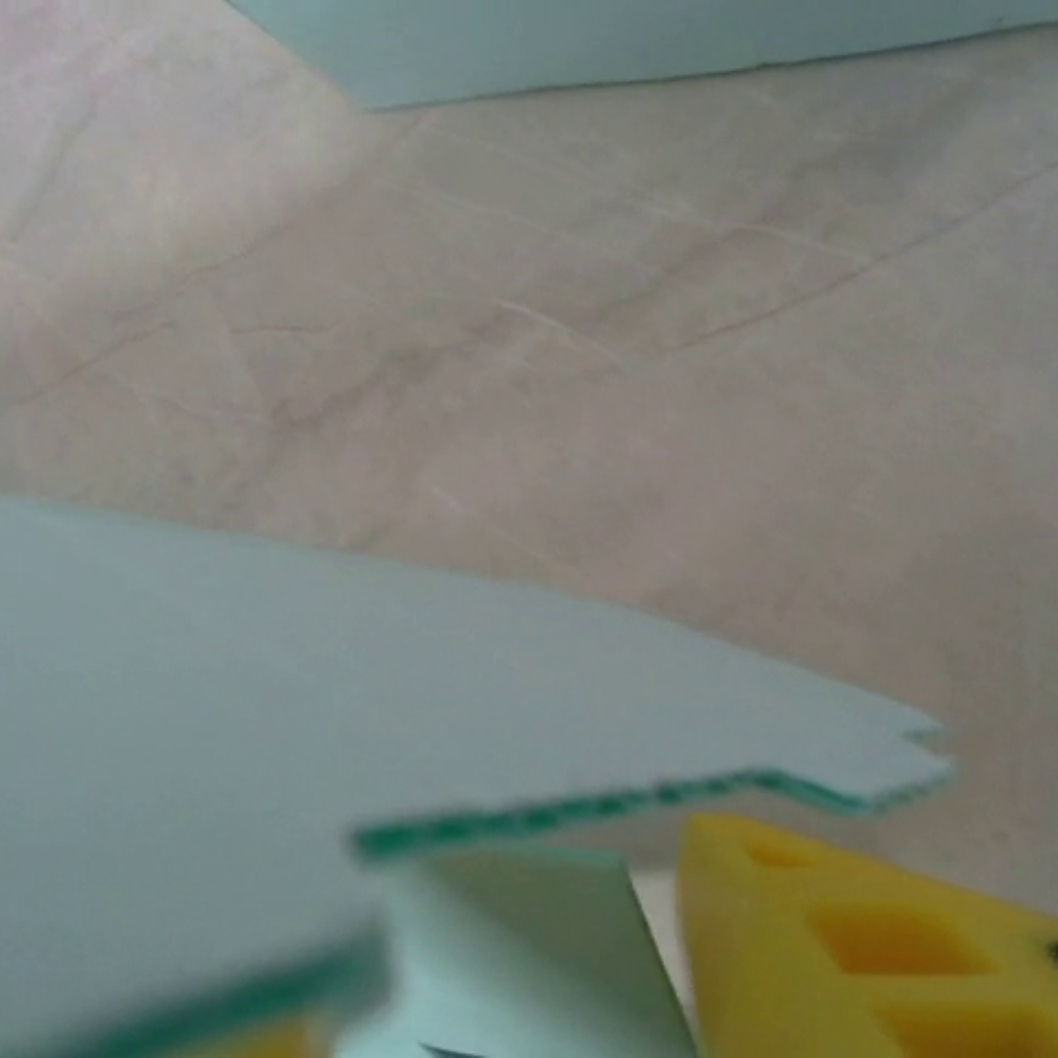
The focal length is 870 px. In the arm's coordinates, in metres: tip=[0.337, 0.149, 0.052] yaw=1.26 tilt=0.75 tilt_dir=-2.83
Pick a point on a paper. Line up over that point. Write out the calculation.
Paper: at (400, 54)
Where the gripper would land: (642, 799)
Error right in the picture ~ -0.033 m
Error up in the picture ~ 0.121 m
Picture right, in the arm's axes = (cos(yaw), sin(yaw)) = (cos(1.26), sin(1.26)) = (0.306, 0.952)
Picture up, in the arm's axes = (-sin(yaw), cos(yaw)) = (-0.952, 0.306)
Move = error right * picture right + error up * picture up = -0.033 * (0.306, 0.952) + 0.121 * (-0.952, 0.306) = (-0.125, 0.006) m
New position = tip + move = (0.337, 0.149) + (-0.125, 0.006) = (0.212, 0.155) m
Distance to move = sqrt((-0.125)**2 + 0.006**2) = 0.125 m
Lined up before moving (within 0.02 m)? 0.125 >= 0.02, so no
